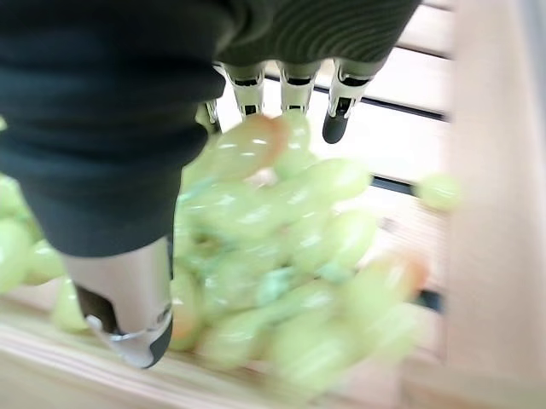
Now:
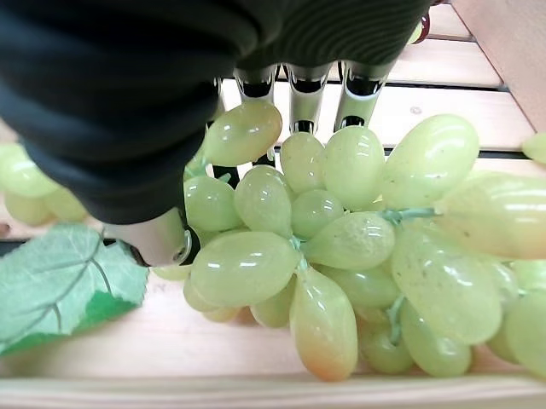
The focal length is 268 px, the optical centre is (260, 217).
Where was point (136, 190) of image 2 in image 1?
on the gripper
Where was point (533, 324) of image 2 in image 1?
[260, 331]
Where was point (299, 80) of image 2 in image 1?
on the gripper
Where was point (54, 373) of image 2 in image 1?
out of view
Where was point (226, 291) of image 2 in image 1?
[26, 234]
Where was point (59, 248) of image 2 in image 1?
out of view
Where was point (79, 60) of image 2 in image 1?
on the gripper
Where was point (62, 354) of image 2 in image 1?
out of view
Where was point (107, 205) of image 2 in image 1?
on the gripper
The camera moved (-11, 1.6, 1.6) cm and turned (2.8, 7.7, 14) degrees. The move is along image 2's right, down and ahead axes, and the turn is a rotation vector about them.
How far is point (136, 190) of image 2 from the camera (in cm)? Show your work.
Same point in image 1: it moves with the camera, so can't triangulate
Depth ≈ 6.0 cm
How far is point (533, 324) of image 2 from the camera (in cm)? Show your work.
Same point in image 1: (260, 331)
Lens distortion: small
Without the rotation = (260, 331) rotated by (-2.8, -7.7, -14) degrees = (254, 348)
Shift in x = 254 - 533 = -279 px
Pixels from centre = 254 - 260 = -6 px
Depth = (focal length · move right - pixels from centre · move ahead) / shift = (268 · (-11) - (-6) · 1.6) / (-279) = (-2948 - (-9.6)) / (-279) = -2938.4 / (-279) = 10.5 cm
